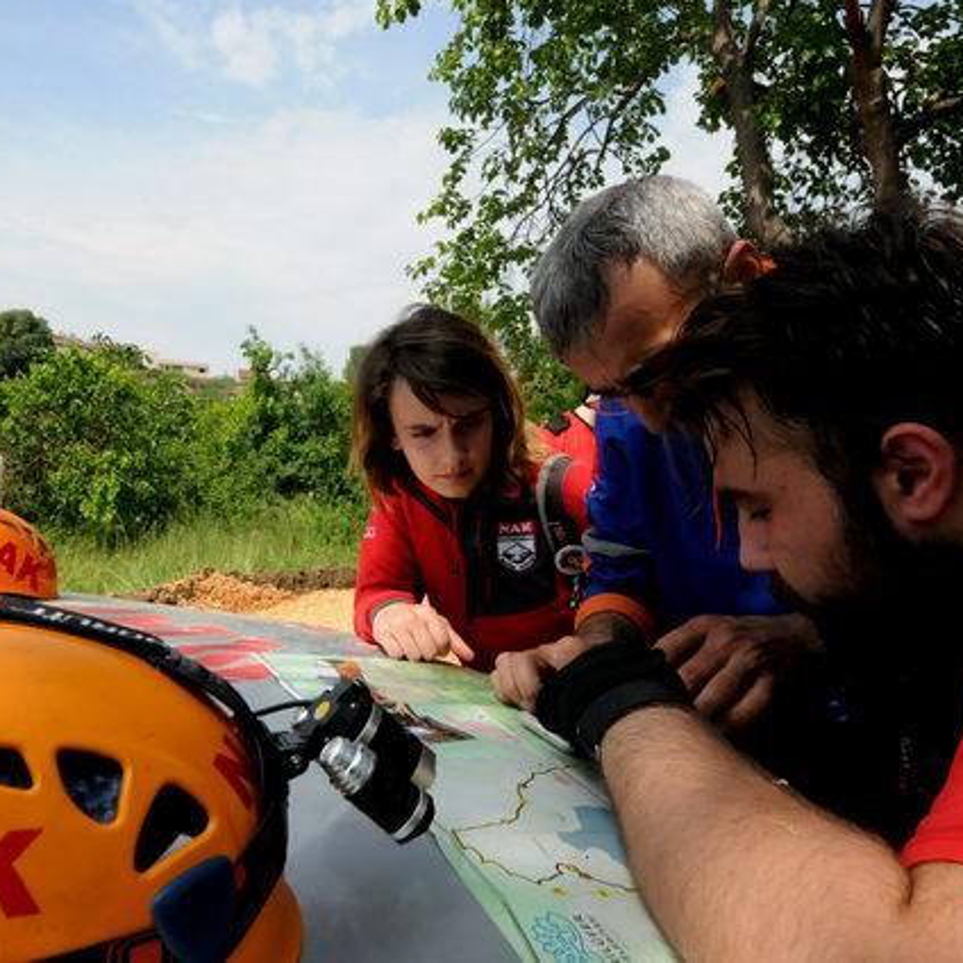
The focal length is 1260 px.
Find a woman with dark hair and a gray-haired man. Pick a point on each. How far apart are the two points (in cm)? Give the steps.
Woman with dark hair: pixel (457, 500), depth: about 183.6 cm
Gray-haired man: pixel (648, 469), depth: about 156.3 cm
Offset across the image: about 22.3 cm
Depth offset = 183.6 - 156.3 = 27.3 cm
Straight-line distance = sqrt(offset across the image^2 + depth offset^2) = sqrt(22.3^2 + 27.3^2) = 35.3 cm
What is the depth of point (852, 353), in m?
0.992
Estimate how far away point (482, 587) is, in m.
1.845
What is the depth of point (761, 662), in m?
1.207
